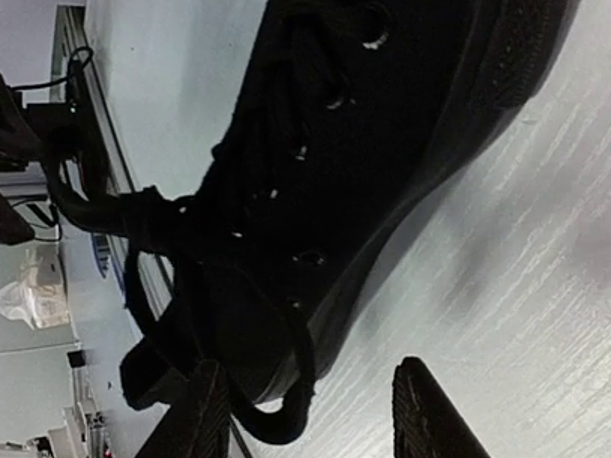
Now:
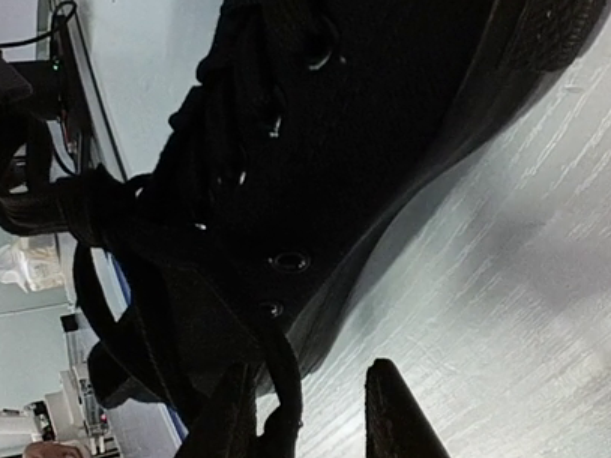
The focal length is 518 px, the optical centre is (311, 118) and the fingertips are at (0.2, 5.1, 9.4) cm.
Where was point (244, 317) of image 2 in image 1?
[274, 303]
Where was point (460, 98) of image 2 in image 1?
[438, 129]
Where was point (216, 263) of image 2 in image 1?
[252, 261]
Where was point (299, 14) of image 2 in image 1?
[321, 68]
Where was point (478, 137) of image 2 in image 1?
[457, 160]
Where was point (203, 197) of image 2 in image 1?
[240, 211]
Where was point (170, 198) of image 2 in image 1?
[211, 214]
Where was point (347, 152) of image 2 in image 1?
[356, 169]
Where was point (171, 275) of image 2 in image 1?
[213, 274]
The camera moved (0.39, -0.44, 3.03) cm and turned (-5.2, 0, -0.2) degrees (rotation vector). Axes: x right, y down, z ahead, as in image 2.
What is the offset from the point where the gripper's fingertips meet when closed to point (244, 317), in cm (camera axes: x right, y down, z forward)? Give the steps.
In image 1: (274, 303)
Lens distortion: noticeable, but triangulation still works here
With the camera's turn undone = (274, 303) rotated by (5.2, 0, 0.2) degrees = (274, 251)
Shift in y = 251 − 317 = -66 px
Pixels from centre = 251 − 118 = 133 px
Depth = (focal length × move down − pixels from centre × move ahead) / shift = (518 × (-0.44) − 133 × 3.03) / (-66) = (-227.92 − 402.99) / (-66) = -630.91 / (-66) = 9.6 cm
Right of the camera ≈ -1.3 cm
Down from the camera ≈ 3.9 cm
Offset = (right, down, depth) − fingertips = (-1.3, 3.9, 9.6) − (0.2, 5.1, 9.4) = (-1.5, -1.2, 0.2) cm
Between the fingers? maybe
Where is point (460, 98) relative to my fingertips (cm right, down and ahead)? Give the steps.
In image 1: (438, 129)
Lens distortion: small
With the camera's turn undone = (438, 129) rotated by (5.2, 0, 0.2) degrees = (438, 82)
Shift in x = 438 − 460 = -22 px
Pixels from centre = 438 − 311 = 127 px
Depth = (focal length × move right − pixels from centre × move ahead) / shift = (518 × 0.39 − 127 × 3.03) / (-22) = (202.02 − 384.81) / (-22) = -182.79 / (-22) = 8.3 cm
Right of the camera = (x − centre x) × depth / focal length = (460 − 311) × 8.3 / 518 = 2.4 cm
Down from the camera = (y − centre y) × depth / focal length = (98 − 118) × 8.3 / 518 = -0.3 cm
Offset = (right, down, depth) − fingertips = (2.4, -0.3, 8.3) − (0.2, 5.1, 9.4) = (2.2, -5.4, -1.1) cm
Between the fingers? no
